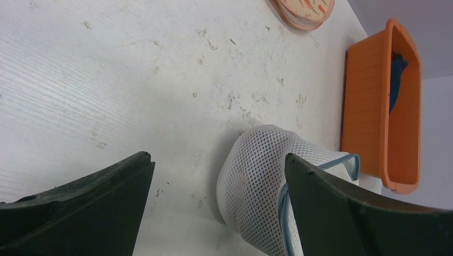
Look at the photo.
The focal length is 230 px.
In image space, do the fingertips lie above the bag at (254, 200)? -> Yes.
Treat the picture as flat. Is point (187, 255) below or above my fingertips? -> In the picture, point (187, 255) is below the fingertips.
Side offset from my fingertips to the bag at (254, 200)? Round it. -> Probably 0.03 metres right.
